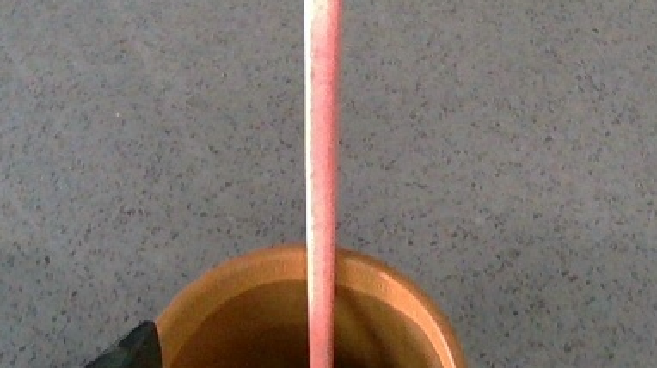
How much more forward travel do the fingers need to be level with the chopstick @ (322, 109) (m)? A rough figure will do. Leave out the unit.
0.06
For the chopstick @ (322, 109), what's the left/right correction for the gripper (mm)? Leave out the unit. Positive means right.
-19
